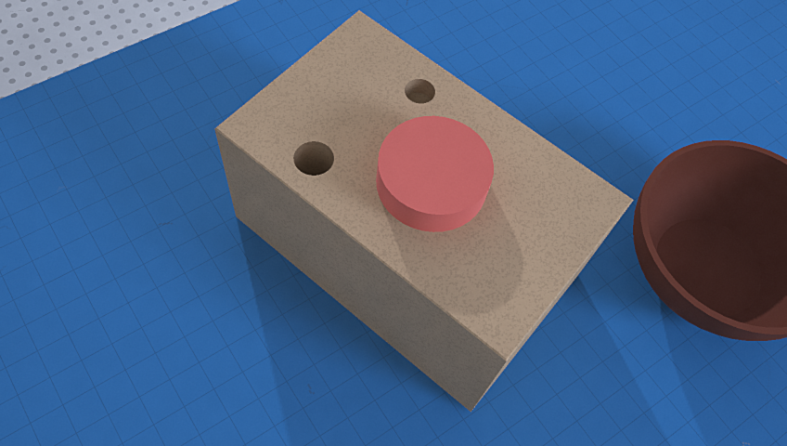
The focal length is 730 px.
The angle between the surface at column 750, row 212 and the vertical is 41°.
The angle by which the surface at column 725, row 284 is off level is 0°.
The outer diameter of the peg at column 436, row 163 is 3.9 centimetres.
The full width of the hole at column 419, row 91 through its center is 1.2 centimetres.
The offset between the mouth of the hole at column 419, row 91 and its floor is 0.8 centimetres.
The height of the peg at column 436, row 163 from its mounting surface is 1.2 centimetres.
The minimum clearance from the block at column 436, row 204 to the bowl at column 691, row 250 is 1.5 centimetres.
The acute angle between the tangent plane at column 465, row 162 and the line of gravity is 90°.
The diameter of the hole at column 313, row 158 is 1.4 centimetres.
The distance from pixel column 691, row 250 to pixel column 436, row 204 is 14.5 centimetres.
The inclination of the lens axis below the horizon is 62°.
